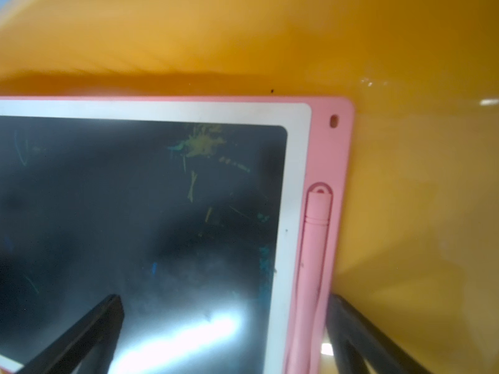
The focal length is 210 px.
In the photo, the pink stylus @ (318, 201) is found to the right of the gripper.
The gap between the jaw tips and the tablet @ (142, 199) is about 6.1 centimetres.
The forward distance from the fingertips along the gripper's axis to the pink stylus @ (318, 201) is 0.6 centimetres.
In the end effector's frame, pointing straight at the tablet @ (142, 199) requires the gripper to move up.
